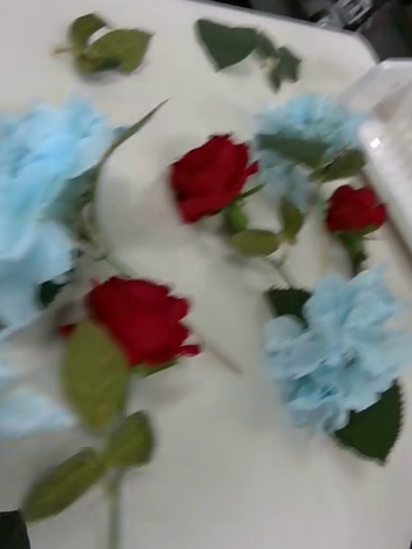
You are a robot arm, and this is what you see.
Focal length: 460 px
Prompt: Depth reading at pixel <360, 326>?
Response: The distance between the camera and pixel <360, 326> comes out to 41.0 centimetres.

Prompt: I'd like the distance from the camera to pixel <160, 42>.
Response: Pixel <160, 42> lies at roughly 55.9 centimetres from the camera.

Prompt: Tell me the distance from the camera to pixel <39, 78>.
Response: Measured from the camera, pixel <39, 78> is 41.9 centimetres away.

Prompt: For this image, determine the depth of pixel <58, 310>.
Response: Measured from the camera, pixel <58, 310> is 34.2 centimetres away.

Prompt: Estimate depth: pixel <309, 259>.
Response: Judging by eye, pixel <309, 259> is 58.1 centimetres from the camera.

Prompt: Are the camera and pixel <390, 76> less than 180 centimetres apart? Return a boolean.
Response: true

Prompt: Estimate depth: pixel <379, 388>.
Response: The camera sees pixel <379, 388> at a depth of 39.7 centimetres.

